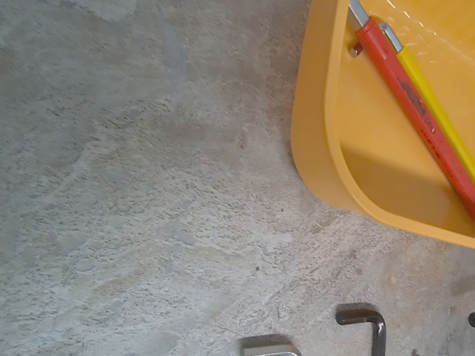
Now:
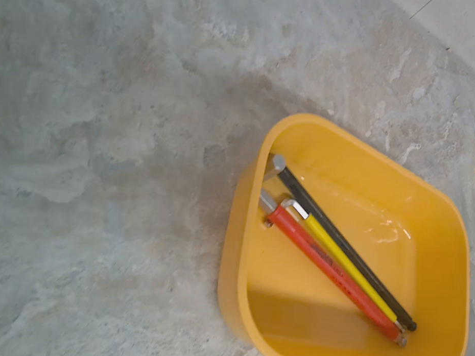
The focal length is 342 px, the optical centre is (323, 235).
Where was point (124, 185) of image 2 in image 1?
[182, 7]
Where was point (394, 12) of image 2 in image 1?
out of view
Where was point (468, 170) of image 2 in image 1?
out of view
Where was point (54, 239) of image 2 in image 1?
[108, 68]
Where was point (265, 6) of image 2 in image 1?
out of view
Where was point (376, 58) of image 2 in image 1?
out of view
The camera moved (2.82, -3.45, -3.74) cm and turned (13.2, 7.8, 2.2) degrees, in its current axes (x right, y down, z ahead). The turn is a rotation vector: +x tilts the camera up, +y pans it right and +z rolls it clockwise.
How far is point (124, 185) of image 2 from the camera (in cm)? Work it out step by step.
Same point in image 1: (182, 7)
Lens distortion: small, but non-square pixels can throw off triangulation
Estimated depth ≈ 22.2 cm
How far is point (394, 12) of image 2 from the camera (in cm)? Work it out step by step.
Same point in image 1: out of view, so can't triangulate
Estimated depth ≈ 43.9 cm
